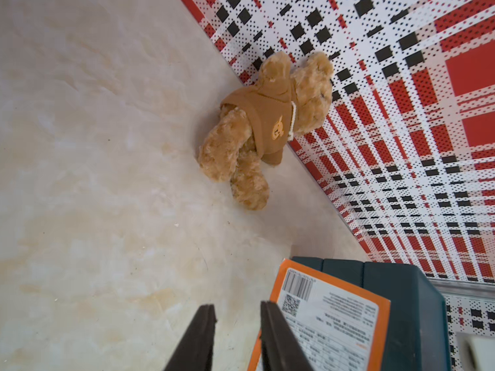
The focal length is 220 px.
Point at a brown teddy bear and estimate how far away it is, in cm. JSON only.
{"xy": [278, 109], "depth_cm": 36.8}
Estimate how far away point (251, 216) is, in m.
0.438
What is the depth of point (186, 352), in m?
0.066
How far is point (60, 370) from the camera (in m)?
0.230
